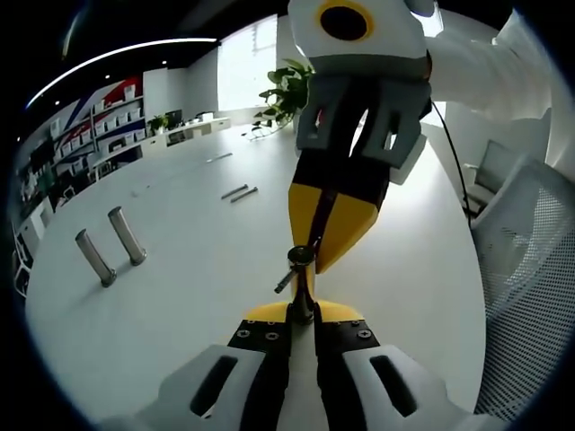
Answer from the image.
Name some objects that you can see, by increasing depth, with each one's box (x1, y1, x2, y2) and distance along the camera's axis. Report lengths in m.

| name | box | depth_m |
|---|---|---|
| metal cylinder | [288, 246, 315, 324] | 0.090 |
| green potted plant | [252, 59, 314, 132] | 0.656 |
| white cabinet | [140, 135, 167, 157] | 1.930 |
| green potted plant | [147, 115, 168, 135] | 2.171 |
| black computer monitor | [165, 110, 182, 129] | 2.650 |
| white cabinet | [211, 118, 231, 133] | 2.759 |

